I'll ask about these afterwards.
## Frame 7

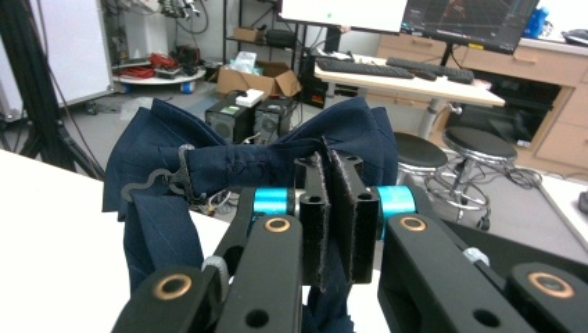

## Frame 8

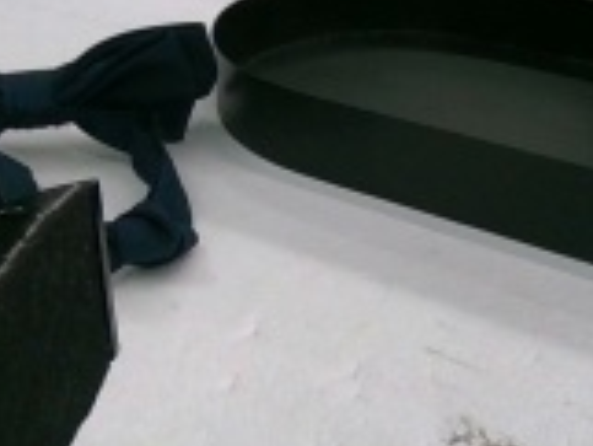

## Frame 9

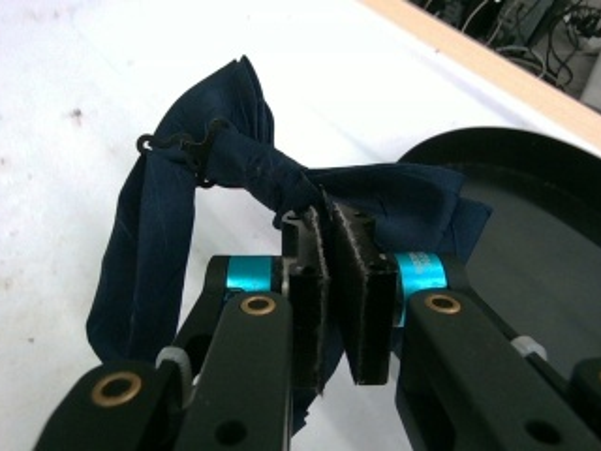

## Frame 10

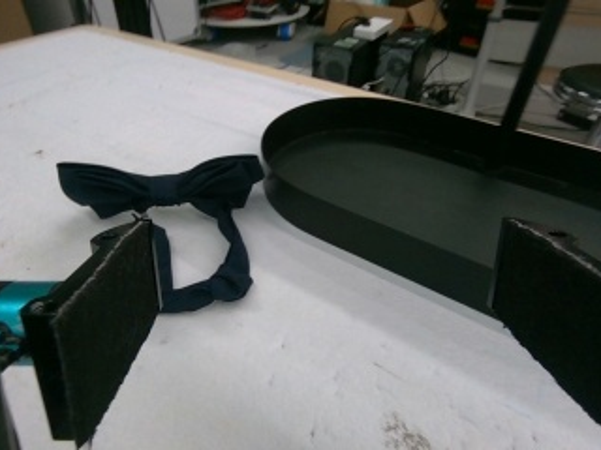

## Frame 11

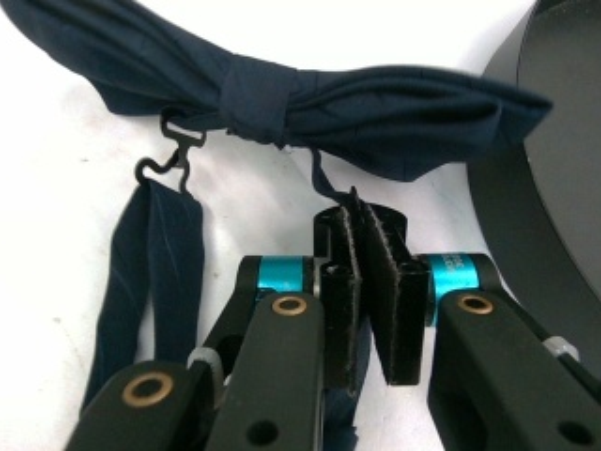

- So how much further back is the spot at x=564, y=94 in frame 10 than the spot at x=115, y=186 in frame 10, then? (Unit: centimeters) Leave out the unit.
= 86.9
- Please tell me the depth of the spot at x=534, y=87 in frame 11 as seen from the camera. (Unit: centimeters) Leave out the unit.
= 13.6
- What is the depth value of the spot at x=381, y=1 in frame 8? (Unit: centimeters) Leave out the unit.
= 37.8
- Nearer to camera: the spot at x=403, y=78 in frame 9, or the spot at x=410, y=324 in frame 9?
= spot at x=410, y=324 in frame 9
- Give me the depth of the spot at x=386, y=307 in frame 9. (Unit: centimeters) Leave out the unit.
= 7.7
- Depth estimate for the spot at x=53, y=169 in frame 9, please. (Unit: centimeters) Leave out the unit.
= 21.8
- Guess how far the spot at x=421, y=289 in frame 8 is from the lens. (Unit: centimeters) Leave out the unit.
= 21.9
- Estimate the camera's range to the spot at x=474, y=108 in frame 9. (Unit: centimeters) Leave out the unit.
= 28.4
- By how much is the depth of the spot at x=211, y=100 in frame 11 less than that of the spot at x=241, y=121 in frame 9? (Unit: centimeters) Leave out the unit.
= 4.1
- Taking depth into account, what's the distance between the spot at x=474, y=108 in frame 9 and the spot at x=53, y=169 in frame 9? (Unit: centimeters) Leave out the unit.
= 26.8
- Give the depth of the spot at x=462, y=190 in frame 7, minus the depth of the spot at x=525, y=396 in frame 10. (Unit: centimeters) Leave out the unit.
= 139.0
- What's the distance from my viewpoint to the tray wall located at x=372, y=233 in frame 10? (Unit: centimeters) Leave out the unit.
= 22.4
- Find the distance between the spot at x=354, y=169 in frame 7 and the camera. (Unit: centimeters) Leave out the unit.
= 9.3
